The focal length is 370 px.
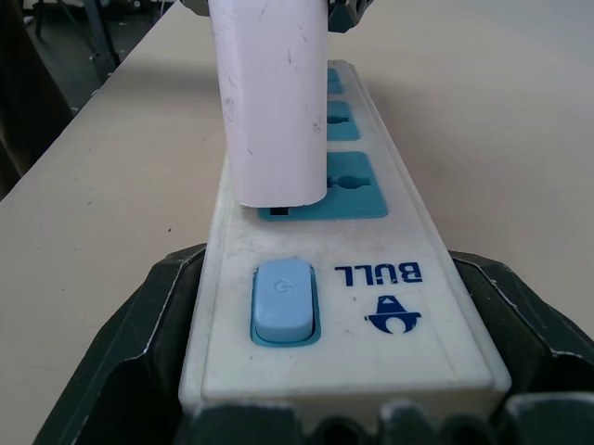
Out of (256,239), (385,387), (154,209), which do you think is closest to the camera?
(385,387)

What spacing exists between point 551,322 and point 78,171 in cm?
18.3

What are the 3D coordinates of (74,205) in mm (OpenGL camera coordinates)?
(-89, 7, -149)

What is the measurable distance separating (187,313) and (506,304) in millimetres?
60

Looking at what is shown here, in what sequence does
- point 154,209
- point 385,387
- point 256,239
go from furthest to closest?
point 154,209 → point 256,239 → point 385,387

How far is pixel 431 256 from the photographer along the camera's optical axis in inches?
3.09

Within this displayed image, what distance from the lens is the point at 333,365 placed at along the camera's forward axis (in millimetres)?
62

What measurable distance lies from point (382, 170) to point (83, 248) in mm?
108

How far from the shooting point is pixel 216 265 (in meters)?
0.077

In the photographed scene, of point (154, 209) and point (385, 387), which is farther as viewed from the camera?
point (154, 209)

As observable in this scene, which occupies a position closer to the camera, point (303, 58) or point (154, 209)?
point (303, 58)

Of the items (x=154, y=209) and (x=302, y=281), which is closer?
(x=302, y=281)

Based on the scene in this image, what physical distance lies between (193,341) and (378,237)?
1.77 inches

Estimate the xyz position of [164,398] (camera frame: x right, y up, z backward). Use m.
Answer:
(-0.022, -0.030, -0.062)

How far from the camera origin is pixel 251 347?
6.4cm

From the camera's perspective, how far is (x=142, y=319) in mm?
63

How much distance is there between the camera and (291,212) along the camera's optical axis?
0.090 m

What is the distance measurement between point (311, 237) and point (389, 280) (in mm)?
20

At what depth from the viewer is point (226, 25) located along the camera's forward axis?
6.6 cm

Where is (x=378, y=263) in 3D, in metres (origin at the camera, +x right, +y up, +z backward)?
(0.018, -0.009, -0.077)

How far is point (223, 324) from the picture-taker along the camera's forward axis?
67mm

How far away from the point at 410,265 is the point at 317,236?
2.1 cm

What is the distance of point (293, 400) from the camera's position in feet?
0.196
